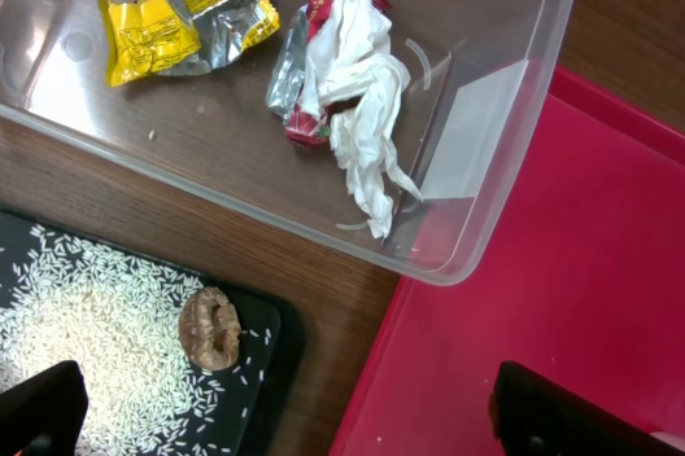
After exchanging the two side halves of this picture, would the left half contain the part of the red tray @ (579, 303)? Yes.
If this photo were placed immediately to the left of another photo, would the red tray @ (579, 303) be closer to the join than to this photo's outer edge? Yes.
